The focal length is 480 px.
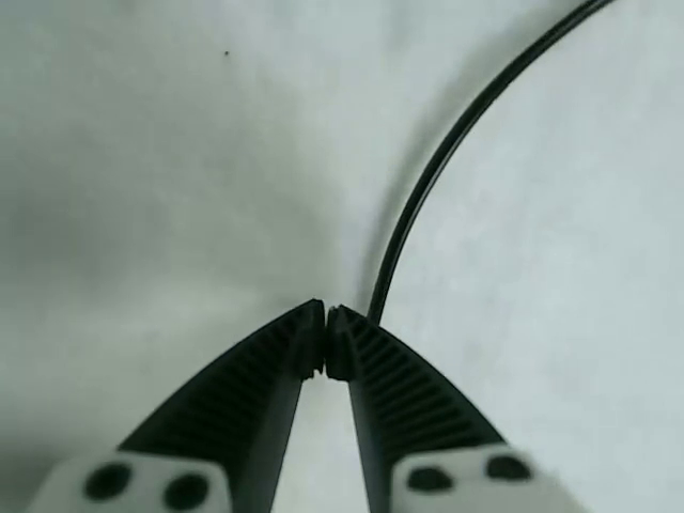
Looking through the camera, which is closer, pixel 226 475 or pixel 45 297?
pixel 226 475

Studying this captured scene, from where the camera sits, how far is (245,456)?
0.267 ft

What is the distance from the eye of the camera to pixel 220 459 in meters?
0.081

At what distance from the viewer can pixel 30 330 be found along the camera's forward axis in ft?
0.441

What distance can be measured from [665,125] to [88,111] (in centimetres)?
14.4

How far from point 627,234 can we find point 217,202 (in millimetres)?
113

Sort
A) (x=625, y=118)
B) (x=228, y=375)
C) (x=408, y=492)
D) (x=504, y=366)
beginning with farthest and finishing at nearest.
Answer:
(x=504, y=366), (x=625, y=118), (x=228, y=375), (x=408, y=492)

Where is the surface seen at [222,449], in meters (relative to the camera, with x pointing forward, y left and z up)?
(0.083, 0.022, -0.033)

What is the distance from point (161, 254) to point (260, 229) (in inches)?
1.07

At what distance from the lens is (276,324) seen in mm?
119

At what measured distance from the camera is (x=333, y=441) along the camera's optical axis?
0.514ft

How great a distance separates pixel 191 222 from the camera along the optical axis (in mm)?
125

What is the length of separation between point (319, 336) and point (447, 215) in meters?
0.047

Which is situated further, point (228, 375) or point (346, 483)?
point (346, 483)

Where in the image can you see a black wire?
[449,150]

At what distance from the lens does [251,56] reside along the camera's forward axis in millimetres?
112

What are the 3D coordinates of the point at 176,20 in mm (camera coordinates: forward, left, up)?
(109, 39, 53)

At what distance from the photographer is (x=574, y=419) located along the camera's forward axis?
160 millimetres
